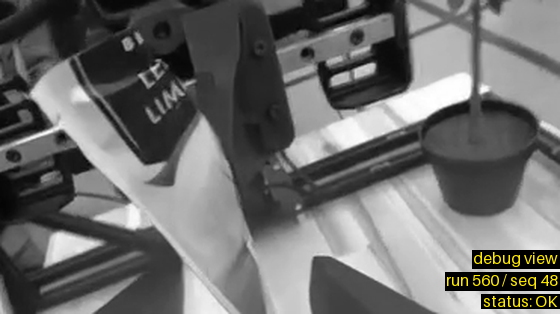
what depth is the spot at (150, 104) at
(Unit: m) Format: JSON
{"result_m": 0.095}
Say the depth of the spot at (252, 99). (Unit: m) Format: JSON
{"result_m": 0.183}
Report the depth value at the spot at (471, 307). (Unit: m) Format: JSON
{"result_m": 0.516}
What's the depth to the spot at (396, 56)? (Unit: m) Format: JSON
{"result_m": 0.210}
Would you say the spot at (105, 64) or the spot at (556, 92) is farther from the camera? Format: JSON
{"result": "spot at (556, 92)"}
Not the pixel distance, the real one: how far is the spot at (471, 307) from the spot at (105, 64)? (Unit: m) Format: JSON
{"result_m": 0.511}
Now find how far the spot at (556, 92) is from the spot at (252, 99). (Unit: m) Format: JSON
{"result_m": 2.359}
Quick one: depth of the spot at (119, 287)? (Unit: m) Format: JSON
{"result_m": 0.667}
